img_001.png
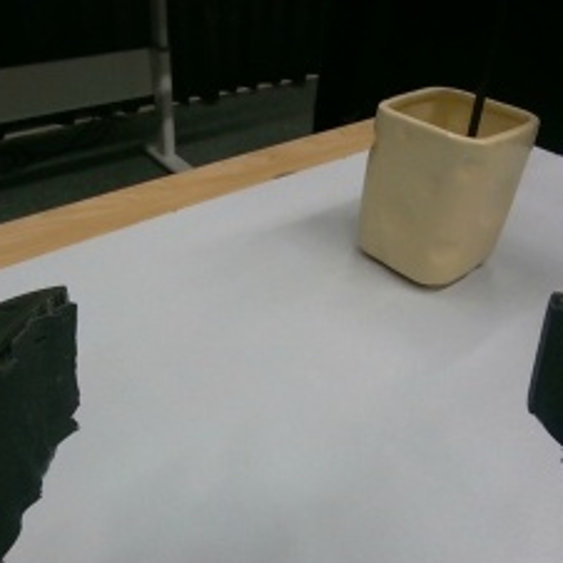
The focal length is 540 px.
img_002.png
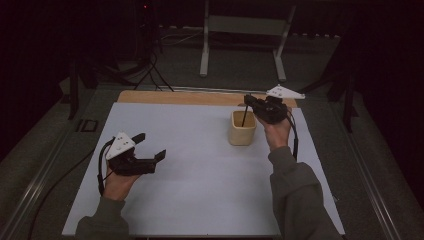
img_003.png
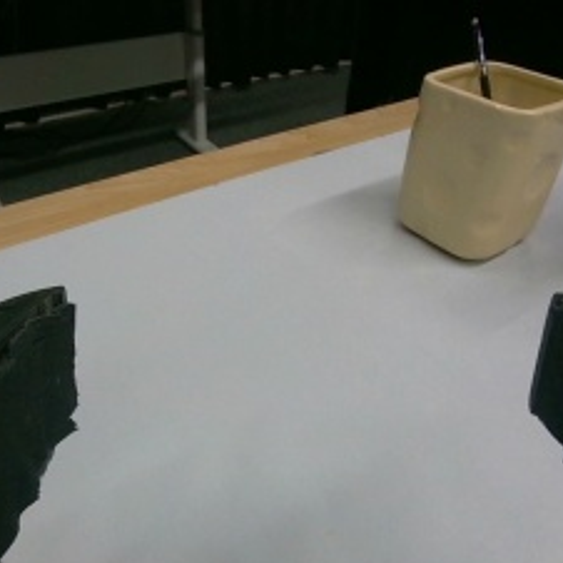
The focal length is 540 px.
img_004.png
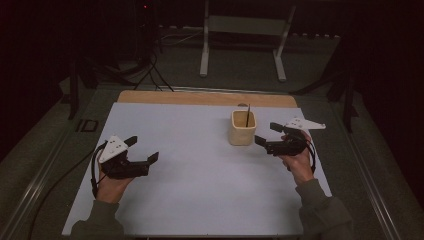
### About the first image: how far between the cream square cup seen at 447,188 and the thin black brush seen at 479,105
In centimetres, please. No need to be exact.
about 6 cm

